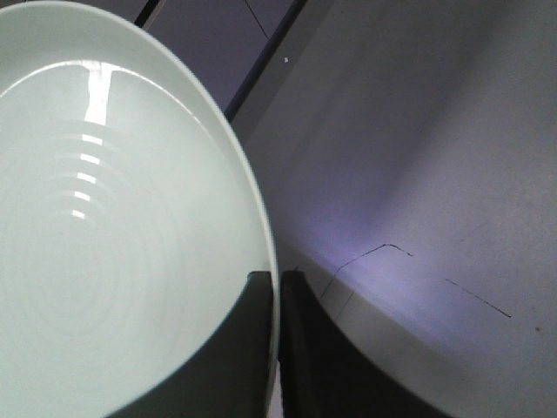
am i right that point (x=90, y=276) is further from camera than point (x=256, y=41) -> No
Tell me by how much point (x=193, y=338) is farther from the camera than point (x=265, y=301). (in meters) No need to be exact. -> Approx. 0.04 m
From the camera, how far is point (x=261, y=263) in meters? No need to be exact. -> Approx. 0.13 m
